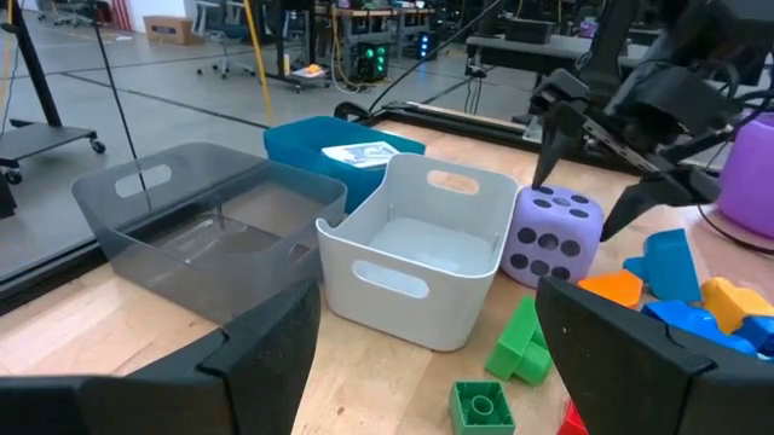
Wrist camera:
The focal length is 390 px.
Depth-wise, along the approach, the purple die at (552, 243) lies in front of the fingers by 24.2 centimeters.
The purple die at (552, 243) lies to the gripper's right.
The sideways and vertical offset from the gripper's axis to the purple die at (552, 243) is 14.1 centimeters to the right and 9.0 centimeters down.
